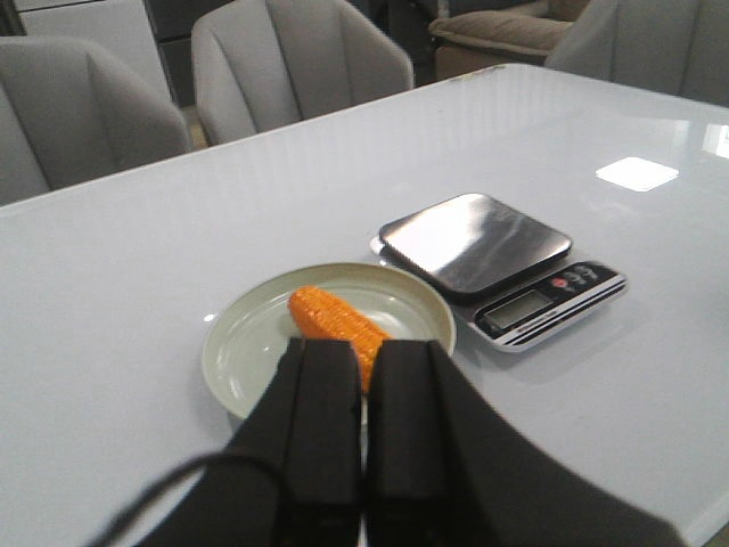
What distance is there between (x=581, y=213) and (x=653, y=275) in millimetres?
122

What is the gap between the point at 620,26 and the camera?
109.2 cm

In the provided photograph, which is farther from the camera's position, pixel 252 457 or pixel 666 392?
pixel 666 392

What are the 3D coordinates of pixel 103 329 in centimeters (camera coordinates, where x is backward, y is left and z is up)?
(-51.6, 24.1, -7.5)

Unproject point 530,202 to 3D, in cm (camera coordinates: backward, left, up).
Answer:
(-64.3, -18.9, 5.3)

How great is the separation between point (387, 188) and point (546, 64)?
1.873ft

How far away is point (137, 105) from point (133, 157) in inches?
3.81

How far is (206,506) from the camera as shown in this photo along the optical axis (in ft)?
0.218

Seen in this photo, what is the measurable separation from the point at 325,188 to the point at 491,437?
65.9 cm

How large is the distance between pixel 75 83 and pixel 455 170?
28.16 inches

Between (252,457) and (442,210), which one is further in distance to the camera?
(442,210)

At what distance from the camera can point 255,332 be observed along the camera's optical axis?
18.59 inches

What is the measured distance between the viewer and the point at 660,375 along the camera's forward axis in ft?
1.338

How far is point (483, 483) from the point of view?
6.8 centimetres

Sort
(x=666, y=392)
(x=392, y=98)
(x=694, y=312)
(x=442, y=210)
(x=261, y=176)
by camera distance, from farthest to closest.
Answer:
1. (x=392, y=98)
2. (x=261, y=176)
3. (x=442, y=210)
4. (x=694, y=312)
5. (x=666, y=392)

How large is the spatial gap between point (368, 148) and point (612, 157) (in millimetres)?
331

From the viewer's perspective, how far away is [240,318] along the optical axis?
47.8 centimetres

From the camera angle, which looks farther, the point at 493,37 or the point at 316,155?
the point at 493,37

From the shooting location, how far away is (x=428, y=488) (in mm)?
77

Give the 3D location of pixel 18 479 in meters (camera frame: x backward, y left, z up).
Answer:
(-0.384, 0.237, -0.158)

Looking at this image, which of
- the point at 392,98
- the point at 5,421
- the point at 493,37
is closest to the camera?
the point at 5,421

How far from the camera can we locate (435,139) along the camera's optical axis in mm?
832

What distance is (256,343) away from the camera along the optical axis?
461 millimetres
